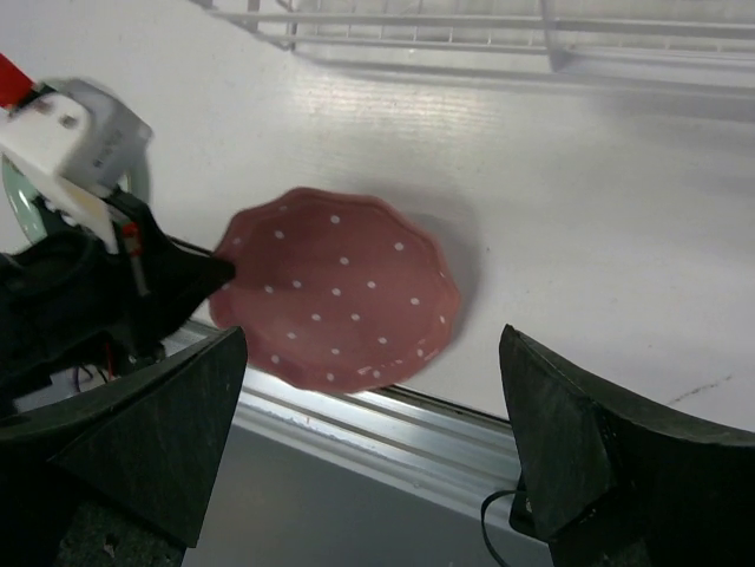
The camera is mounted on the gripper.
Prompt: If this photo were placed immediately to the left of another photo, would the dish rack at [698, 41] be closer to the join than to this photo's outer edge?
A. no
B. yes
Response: B.

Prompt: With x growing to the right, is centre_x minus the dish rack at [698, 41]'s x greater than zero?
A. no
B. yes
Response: A.

